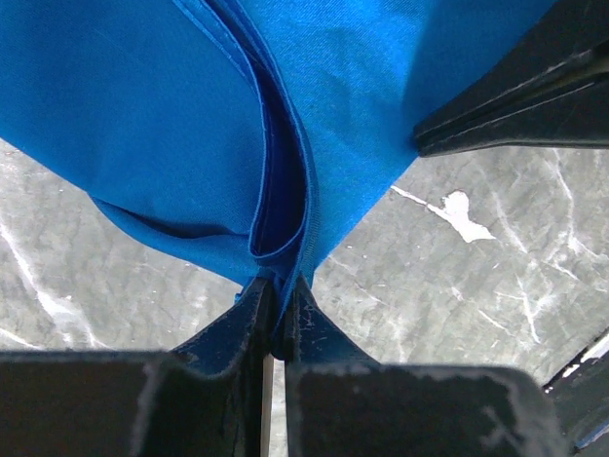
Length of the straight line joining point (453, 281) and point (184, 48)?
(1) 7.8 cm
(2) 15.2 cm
(2)
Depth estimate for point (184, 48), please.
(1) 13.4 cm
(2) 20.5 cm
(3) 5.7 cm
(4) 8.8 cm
(1)
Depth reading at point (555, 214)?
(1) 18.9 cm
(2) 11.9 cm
(1)
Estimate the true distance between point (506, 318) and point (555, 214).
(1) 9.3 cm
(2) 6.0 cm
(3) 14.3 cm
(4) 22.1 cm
(2)
